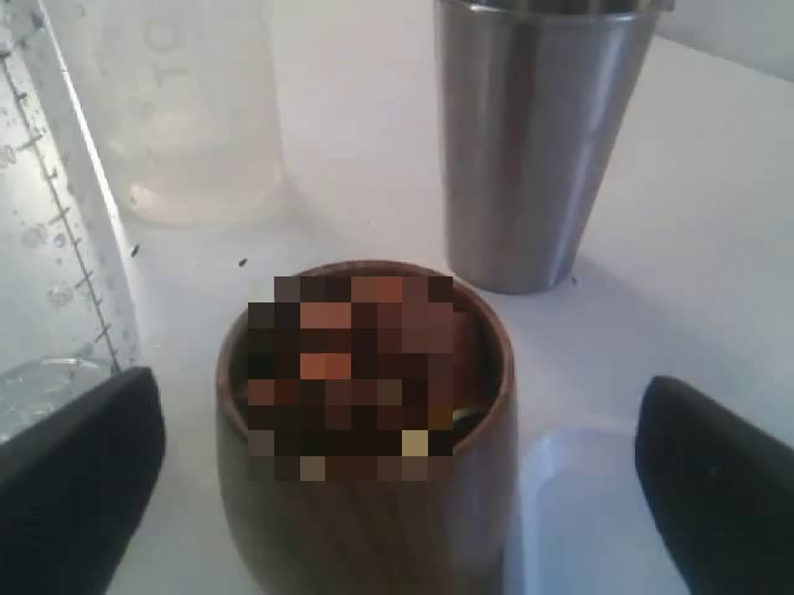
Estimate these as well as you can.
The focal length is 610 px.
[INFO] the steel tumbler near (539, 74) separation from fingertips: 128 mm
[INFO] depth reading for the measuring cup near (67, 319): 178 mm
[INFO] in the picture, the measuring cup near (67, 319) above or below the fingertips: above
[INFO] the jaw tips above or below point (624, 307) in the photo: below
